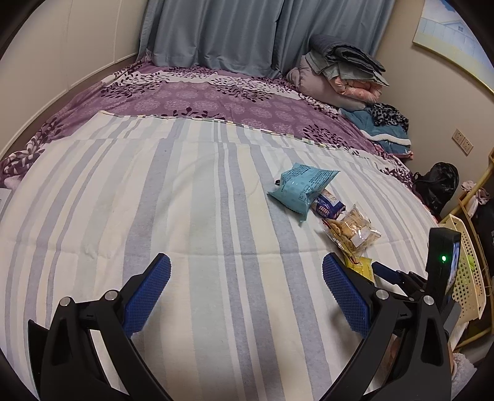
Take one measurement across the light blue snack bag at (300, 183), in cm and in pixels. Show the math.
True size ≈ 6.2 cm
Edge pixels: (284, 172), (318, 195)
Size in the image = √((318 - 284)² + (195 - 172)²) = 41 px
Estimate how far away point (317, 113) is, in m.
0.954
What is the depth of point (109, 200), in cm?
21.8
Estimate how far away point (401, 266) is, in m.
0.255
